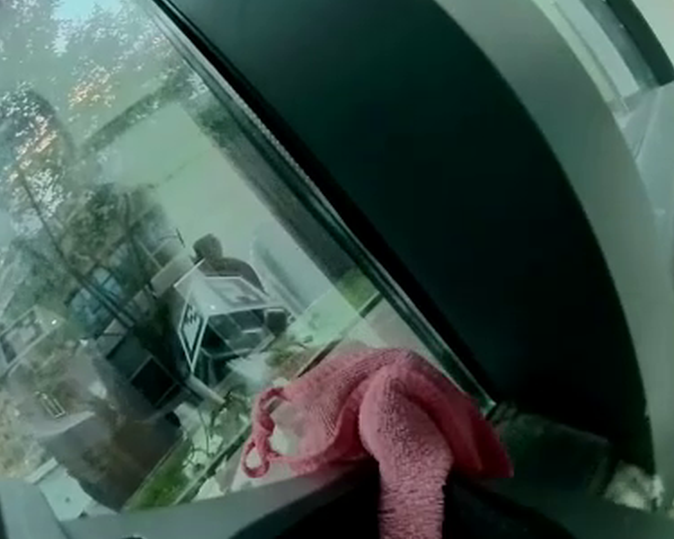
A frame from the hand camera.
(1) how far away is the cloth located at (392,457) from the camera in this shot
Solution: 82 millimeters
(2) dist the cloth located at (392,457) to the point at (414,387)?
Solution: 28 millimeters
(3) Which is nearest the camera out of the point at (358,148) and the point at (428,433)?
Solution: The point at (428,433)
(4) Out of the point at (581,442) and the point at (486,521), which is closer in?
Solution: The point at (486,521)
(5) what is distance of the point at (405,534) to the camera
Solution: 66 millimeters
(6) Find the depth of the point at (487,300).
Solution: 100 millimeters
